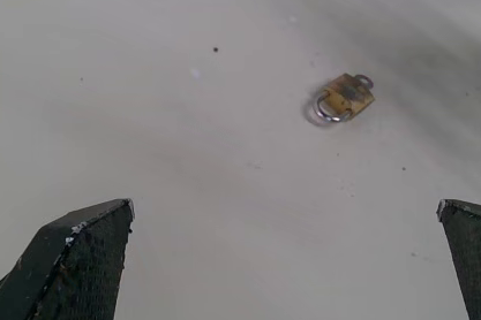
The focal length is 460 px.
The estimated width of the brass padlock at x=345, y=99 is 2.4 cm.
